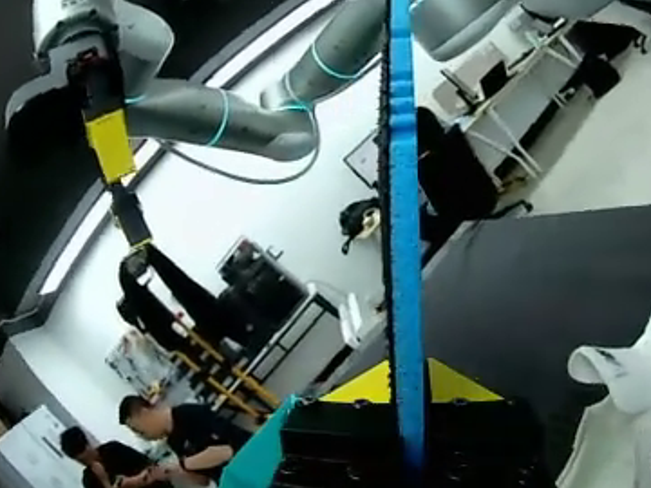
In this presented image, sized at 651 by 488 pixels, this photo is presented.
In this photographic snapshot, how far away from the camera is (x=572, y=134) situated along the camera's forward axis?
2.774m

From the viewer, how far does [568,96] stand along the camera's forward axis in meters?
3.457

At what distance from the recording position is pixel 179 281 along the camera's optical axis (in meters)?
2.379

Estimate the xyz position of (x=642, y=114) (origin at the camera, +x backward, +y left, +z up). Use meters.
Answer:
(-1.910, -2.222, 0.920)

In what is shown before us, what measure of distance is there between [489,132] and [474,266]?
2.853 m

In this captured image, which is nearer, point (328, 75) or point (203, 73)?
point (328, 75)

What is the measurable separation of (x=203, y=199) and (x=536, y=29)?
12.493 feet

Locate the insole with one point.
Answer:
(400, 225)

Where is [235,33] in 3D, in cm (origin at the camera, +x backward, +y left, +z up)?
(-288.0, 86.0, 175.7)

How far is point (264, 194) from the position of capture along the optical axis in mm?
3262

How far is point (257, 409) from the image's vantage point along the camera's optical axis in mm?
3009

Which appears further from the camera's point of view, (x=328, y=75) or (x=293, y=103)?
(x=293, y=103)

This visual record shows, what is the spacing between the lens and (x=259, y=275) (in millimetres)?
2906

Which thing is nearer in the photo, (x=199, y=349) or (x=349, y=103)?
(x=199, y=349)

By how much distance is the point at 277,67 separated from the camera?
325.0 centimetres

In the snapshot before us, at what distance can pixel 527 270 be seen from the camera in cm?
64.7

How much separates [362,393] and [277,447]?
2.788 ft

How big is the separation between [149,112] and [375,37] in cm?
34.6
